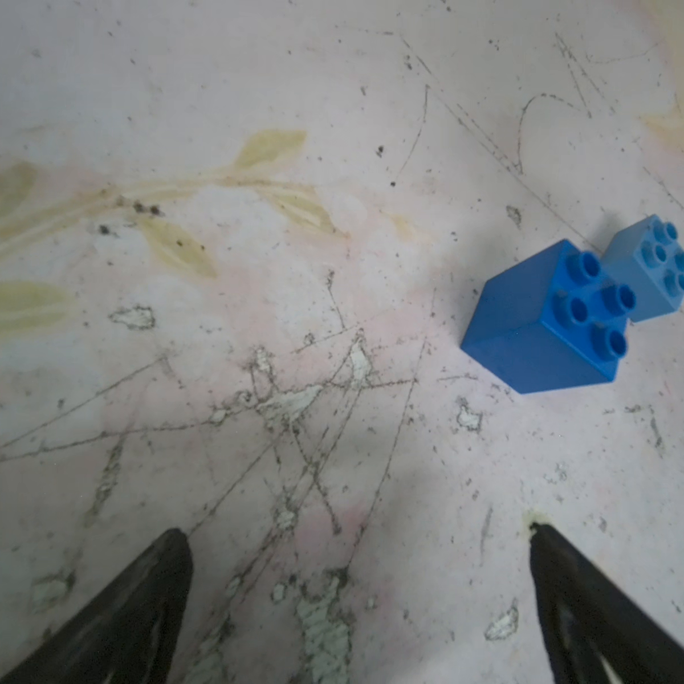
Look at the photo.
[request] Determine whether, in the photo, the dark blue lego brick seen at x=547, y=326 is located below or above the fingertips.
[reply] above
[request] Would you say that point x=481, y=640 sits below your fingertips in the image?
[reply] yep
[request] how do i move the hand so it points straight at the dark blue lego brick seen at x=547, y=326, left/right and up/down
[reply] right by 5.4 cm and up by 4.0 cm
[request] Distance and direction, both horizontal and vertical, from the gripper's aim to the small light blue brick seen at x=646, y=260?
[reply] right by 12.4 cm and up by 3.9 cm
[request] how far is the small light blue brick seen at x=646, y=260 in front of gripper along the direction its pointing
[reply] 9.9 cm
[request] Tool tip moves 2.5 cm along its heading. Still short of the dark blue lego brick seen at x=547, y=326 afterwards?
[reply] yep
